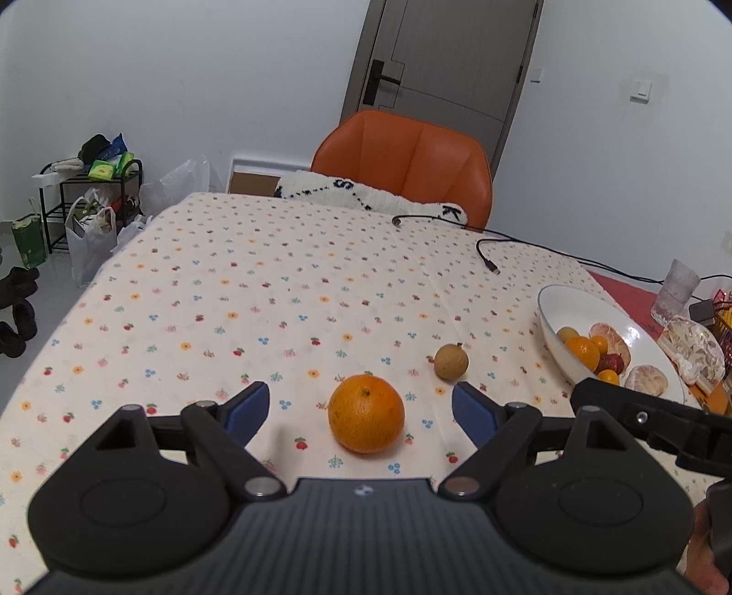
[request] Estimate the distance that separates the orange at (367, 413) and the tablecloth at (228, 293).
[reply] roughly 16.5 centimetres
[request] I'd like the distance from the camera to the tablecloth at (228, 293).
[reply] roughly 26.5 centimetres
[request] Give me the depth of the orange at (367, 413).
[reply] roughly 16.2 centimetres
[request] Tell me the distance from the viewpoint to point (255, 277).
[reply] roughly 29.2 centimetres
[request] Depth difference? point (369, 227) vs. the longan at (450, 361).
[reply] roughly 22.6 centimetres
[request] Straight-line distance, point (255, 277) to the longan at (450, 361)?
[reply] roughly 18.0 centimetres
